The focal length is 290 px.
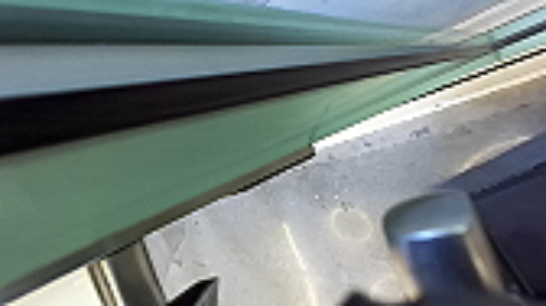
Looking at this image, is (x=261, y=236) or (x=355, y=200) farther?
(x=261, y=236)

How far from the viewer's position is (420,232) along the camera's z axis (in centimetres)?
14.9

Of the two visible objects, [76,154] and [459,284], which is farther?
[459,284]

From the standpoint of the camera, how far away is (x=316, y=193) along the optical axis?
138.7 centimetres

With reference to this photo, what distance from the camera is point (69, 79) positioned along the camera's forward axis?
11.2 cm

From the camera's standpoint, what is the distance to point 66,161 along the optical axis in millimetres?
119

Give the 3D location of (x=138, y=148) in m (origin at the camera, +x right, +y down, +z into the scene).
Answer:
(-0.067, -0.003, 0.146)

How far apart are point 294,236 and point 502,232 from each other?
3.203 feet

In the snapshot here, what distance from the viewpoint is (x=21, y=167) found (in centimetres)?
10.3

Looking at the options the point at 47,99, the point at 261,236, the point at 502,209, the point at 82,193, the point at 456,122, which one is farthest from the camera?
the point at 261,236

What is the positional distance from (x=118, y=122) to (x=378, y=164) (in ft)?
3.70

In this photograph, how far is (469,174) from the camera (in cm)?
89.4

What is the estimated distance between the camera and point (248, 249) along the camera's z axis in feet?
6.15

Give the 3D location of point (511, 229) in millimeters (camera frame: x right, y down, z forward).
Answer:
(592, 188, 723)

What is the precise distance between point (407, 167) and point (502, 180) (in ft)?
1.14

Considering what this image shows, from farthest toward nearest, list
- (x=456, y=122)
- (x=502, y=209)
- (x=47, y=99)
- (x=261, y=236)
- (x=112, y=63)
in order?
(x=261, y=236) → (x=456, y=122) → (x=502, y=209) → (x=112, y=63) → (x=47, y=99)

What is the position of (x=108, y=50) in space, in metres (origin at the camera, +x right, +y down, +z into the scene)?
(-0.074, -0.047, 0.132)

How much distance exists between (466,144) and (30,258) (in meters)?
1.07

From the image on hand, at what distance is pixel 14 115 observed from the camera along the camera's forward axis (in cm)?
9.4

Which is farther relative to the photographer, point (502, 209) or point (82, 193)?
point (502, 209)

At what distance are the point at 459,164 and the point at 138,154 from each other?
1.04m

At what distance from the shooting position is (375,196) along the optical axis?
3.896ft

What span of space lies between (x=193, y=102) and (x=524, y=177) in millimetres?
846
